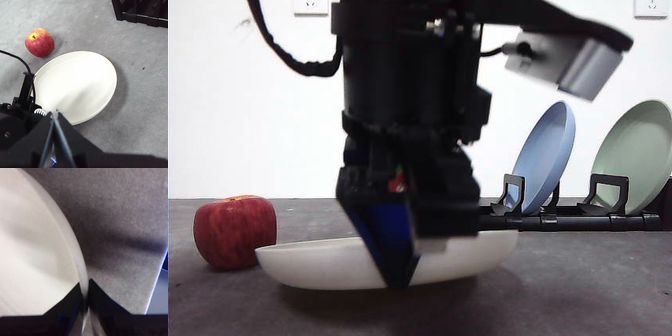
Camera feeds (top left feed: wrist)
[request] How deep is the plate at [80, 84] relative to the fingertips, in the gripper's pointing direction (centimeters)?
[reply] I'd say 29.1 cm.
[request] Could you work out how far sideways the hand needs to shift to line up with the apple at [39, 42] (centimeters)?
[reply] For the apple at [39, 42]: 4.1 cm to the left.
[request] What is the forward (approach-axis) distance from the jaw tips to the apple at [39, 42] (centimeters)?
[reply] 37.0 cm in the pointing direction.
[request] What side-to-side motion aligns the claw with the plate at [80, 84] (centimeters)?
[reply] That's 5.7 cm to the right.
